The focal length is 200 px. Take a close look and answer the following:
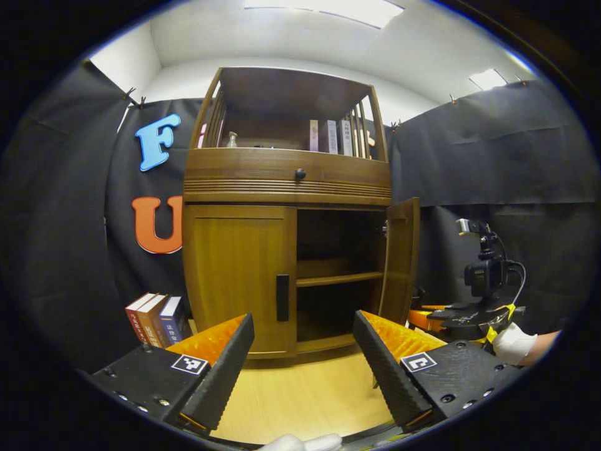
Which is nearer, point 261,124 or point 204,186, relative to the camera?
point 204,186

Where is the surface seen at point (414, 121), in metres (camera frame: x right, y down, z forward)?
(0.798, -0.842, 1.074)

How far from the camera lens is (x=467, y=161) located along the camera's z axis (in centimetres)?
72.4

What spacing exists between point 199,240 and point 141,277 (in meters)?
0.702

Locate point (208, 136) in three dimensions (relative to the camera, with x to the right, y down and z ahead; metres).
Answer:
(-0.305, -0.332, 0.553)

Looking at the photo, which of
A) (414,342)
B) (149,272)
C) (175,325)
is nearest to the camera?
(414,342)

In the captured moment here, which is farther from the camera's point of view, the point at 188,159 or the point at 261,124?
the point at 261,124

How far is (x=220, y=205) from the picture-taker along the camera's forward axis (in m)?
0.439

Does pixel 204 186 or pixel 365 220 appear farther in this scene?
pixel 365 220

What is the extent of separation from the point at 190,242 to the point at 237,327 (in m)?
0.379

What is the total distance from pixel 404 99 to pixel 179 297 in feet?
7.386

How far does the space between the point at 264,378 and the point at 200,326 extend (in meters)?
0.288

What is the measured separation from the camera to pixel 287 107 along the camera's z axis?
76.4cm

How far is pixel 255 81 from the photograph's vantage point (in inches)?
22.00

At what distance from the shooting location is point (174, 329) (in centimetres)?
40.4

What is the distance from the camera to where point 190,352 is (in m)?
0.078

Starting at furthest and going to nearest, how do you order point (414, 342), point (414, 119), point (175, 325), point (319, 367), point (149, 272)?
point (414, 119) > point (149, 272) > point (319, 367) > point (175, 325) > point (414, 342)

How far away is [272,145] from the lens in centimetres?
86.4

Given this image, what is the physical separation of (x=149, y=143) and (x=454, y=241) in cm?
174.6

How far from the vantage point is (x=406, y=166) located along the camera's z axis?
1.221m

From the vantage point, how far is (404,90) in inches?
52.78

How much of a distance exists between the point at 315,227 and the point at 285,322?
523 millimetres

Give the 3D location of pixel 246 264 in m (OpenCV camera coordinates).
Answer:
(-0.130, 0.105, 0.463)
